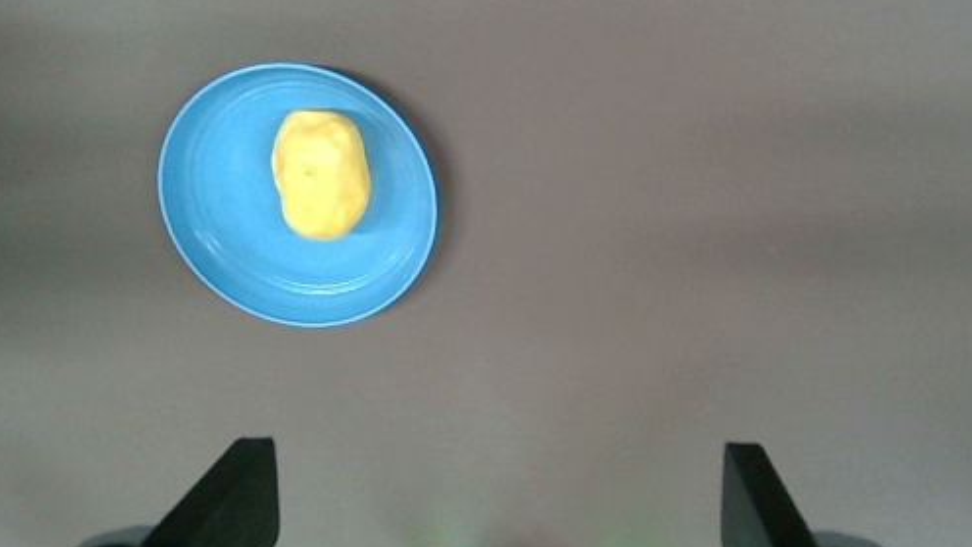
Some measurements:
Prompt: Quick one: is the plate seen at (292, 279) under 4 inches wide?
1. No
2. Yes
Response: 1

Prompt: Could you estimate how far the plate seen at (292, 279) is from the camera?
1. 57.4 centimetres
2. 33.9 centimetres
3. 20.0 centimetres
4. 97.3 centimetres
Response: 1

